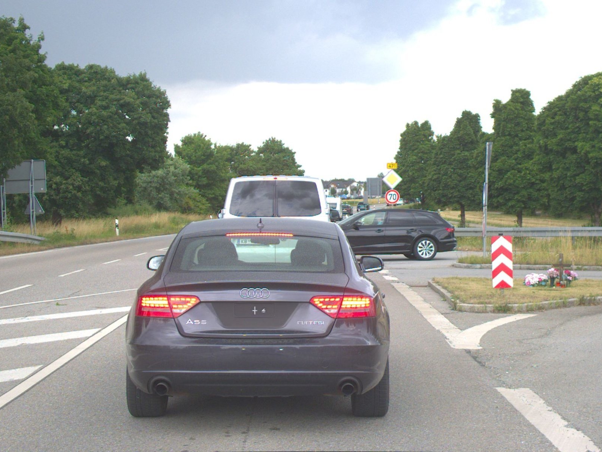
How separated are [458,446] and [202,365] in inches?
66.3

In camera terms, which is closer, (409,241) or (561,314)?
(561,314)

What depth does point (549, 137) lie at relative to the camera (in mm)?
73545

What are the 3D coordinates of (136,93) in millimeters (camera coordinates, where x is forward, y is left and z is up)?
(77701, 9930, 7921)

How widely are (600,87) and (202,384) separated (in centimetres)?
6559

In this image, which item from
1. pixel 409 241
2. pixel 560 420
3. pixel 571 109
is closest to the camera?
pixel 560 420

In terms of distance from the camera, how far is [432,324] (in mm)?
16194

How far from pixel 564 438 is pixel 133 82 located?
72468mm

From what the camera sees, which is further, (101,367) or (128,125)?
(128,125)

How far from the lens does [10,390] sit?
10.6 metres

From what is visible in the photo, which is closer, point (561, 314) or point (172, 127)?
point (561, 314)

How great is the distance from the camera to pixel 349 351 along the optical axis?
26.5 ft

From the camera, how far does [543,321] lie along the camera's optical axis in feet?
54.5

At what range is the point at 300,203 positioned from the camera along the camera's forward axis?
20325 mm

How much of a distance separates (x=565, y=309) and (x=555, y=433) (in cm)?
994

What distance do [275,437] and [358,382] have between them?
30.0 inches

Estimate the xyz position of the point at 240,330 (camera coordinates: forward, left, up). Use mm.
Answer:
(8213, 386, -660)

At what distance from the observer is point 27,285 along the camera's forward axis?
23799 mm

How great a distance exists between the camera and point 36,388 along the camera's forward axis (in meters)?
10.6

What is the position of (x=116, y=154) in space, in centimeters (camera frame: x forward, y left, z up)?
(7786, 1110, 424)

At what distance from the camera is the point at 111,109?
7610 cm

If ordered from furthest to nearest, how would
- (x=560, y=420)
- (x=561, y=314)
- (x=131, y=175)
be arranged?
(x=131, y=175) > (x=561, y=314) > (x=560, y=420)

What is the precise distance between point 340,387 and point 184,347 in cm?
101
